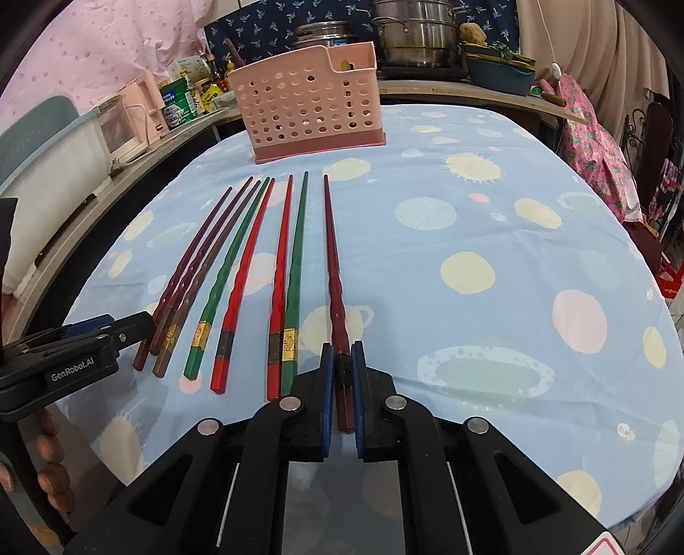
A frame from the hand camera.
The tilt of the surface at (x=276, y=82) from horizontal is 89°.
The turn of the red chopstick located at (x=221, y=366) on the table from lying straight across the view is 81°.
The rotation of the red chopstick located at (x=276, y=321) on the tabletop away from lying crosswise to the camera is 90°.
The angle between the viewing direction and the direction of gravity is 43°.
